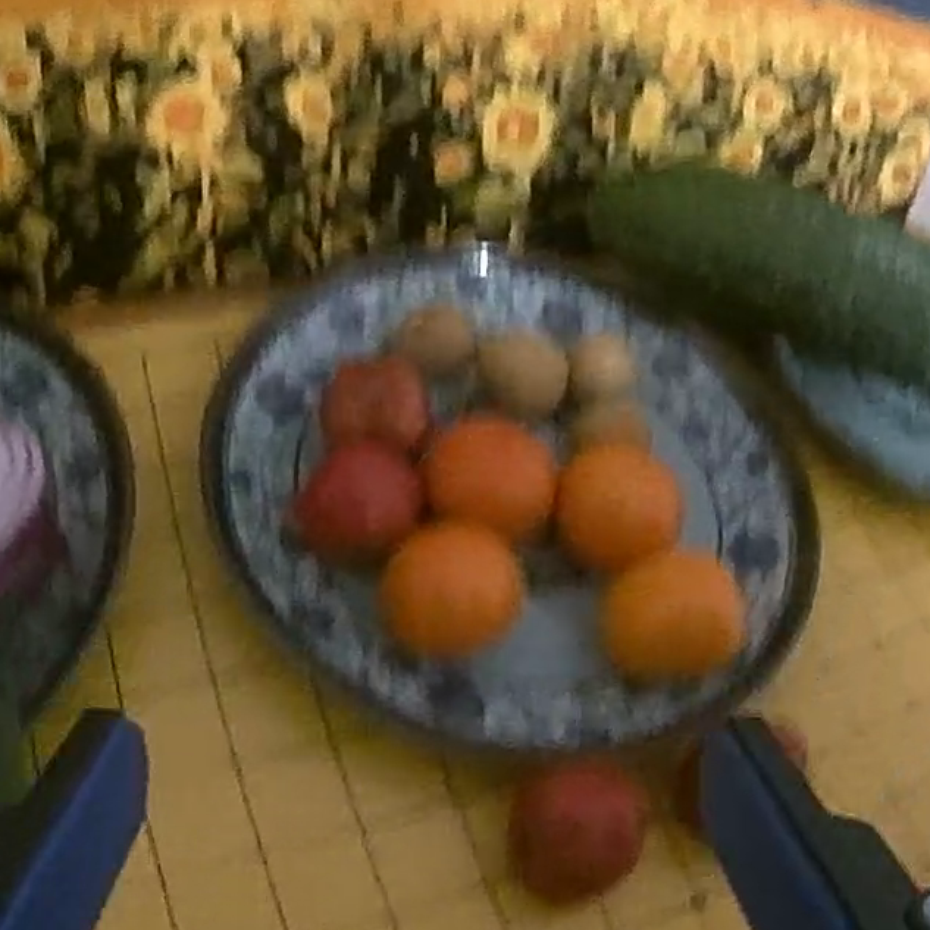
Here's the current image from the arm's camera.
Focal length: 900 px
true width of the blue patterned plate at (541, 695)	17.2 cm
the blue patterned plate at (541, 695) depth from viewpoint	21.5 cm
